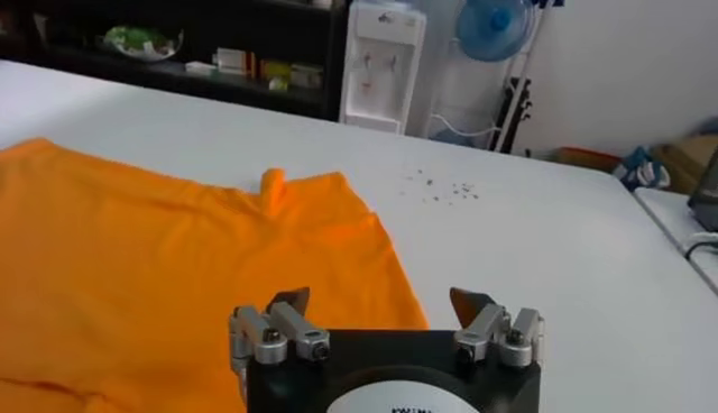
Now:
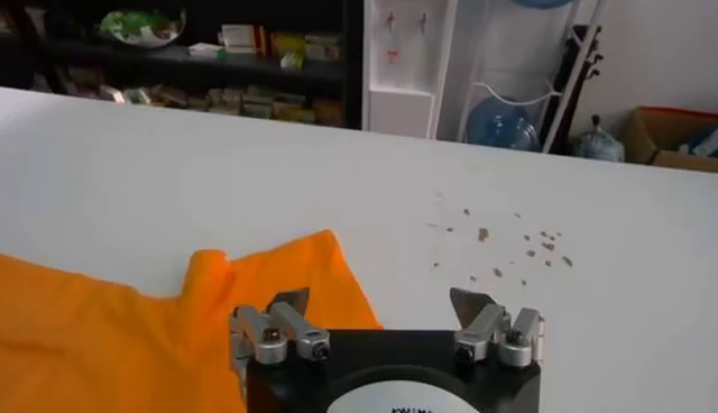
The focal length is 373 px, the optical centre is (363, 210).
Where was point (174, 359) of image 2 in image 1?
[257, 221]
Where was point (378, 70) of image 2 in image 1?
[354, 98]
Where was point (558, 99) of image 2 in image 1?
[498, 133]
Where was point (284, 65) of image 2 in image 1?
[272, 87]
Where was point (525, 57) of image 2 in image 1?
[474, 99]
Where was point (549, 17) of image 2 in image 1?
[492, 70]
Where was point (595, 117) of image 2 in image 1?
[527, 151]
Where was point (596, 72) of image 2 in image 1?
[527, 115]
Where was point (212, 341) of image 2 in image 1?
[276, 216]
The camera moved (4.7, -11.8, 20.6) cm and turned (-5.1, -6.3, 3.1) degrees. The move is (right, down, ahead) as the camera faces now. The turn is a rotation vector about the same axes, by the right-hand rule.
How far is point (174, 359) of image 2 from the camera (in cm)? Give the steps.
In image 1: (257, 221)
Lens distortion: small
Corrected for the turn = (257, 221) rotated by (5.1, 6.3, -3.1) degrees = (300, 192)
Parallax in y = 192 − 359 = -167 px
Pixels from centre = 192 − 210 = -18 px
Depth = (focal length × move down − pixels from centre × move ahead) ÷ parallax = (373 × (-11.8) − (-18) × 20.6) ÷ (-167) = (-4401.4 − (-370.8)) ÷ (-167) = -4030.6 ÷ (-167) = 24.1 cm
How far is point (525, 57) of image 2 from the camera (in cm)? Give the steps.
In image 1: (474, 99)
Lens distortion: small
Corrected for the turn = (474, 99) rotated by (5.1, 6.3, -3.1) degrees = (517, 49)
Parallax in x = 517 − 525 = -8 px, too small to triangulate
Depth by eye ≈ 151.2 cm
